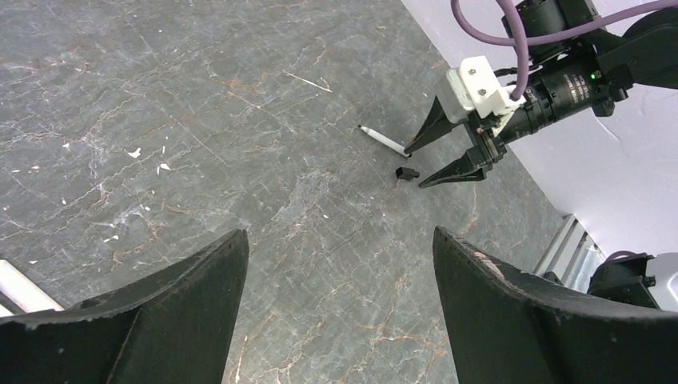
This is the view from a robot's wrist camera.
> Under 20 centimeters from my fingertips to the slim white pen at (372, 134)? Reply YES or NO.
NO
